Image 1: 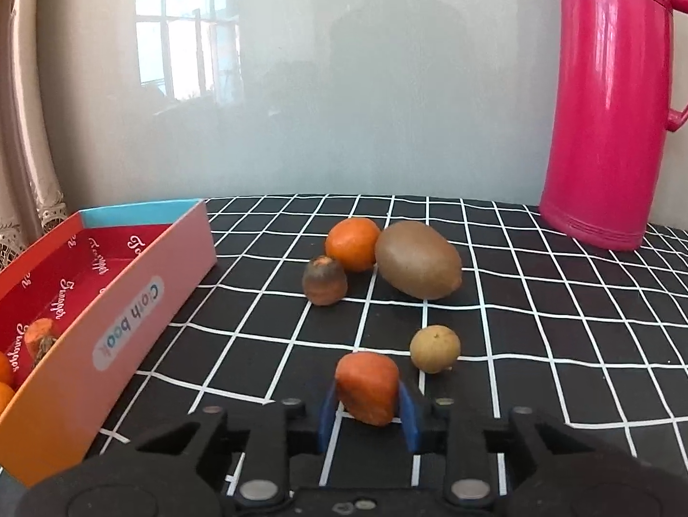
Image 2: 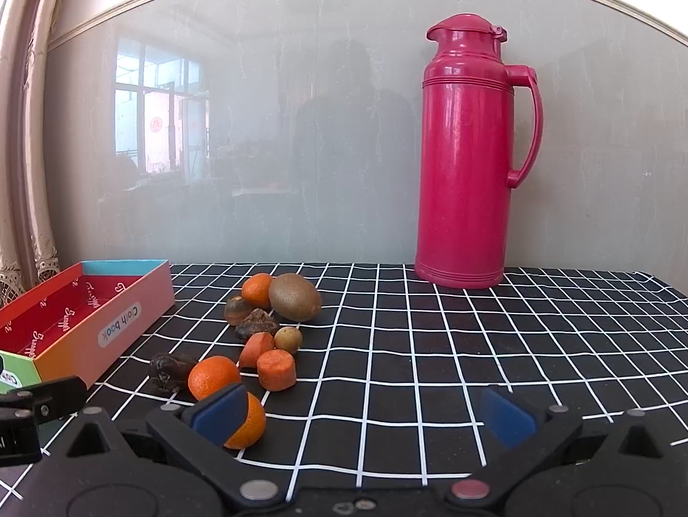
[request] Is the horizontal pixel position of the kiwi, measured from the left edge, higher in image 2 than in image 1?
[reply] no
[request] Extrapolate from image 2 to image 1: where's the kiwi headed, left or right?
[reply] right
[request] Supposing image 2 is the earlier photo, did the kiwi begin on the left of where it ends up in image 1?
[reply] yes
